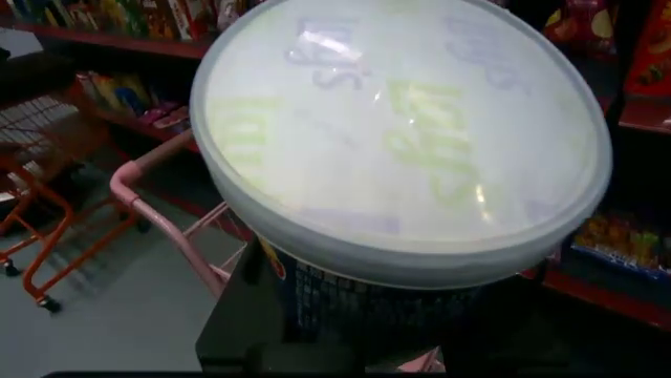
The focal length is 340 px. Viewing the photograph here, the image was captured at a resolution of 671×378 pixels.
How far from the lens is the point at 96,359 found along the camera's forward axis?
1.34 m

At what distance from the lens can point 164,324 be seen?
1409 mm

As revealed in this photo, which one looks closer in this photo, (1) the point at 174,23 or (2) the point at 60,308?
(1) the point at 174,23

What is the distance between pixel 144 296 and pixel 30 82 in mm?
964

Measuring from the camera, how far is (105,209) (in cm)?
190.6

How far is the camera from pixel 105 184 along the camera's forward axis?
2.08m

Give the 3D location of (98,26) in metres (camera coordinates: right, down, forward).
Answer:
(-1.010, -0.719, 1.402)

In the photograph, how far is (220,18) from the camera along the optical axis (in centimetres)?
104.2

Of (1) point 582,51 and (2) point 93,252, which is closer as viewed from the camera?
(1) point 582,51

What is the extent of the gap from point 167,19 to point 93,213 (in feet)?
4.31

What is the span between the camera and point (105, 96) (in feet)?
5.78

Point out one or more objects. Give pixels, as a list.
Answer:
- pale plastic lid (398, 137)

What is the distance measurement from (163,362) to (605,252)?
1.48 meters

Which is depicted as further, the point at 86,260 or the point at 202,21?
the point at 86,260

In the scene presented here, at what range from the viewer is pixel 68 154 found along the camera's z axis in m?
1.54

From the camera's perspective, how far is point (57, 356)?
137.1cm

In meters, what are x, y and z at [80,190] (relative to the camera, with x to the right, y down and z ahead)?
(-1.607, -0.042, 2.083)

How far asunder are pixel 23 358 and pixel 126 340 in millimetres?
426
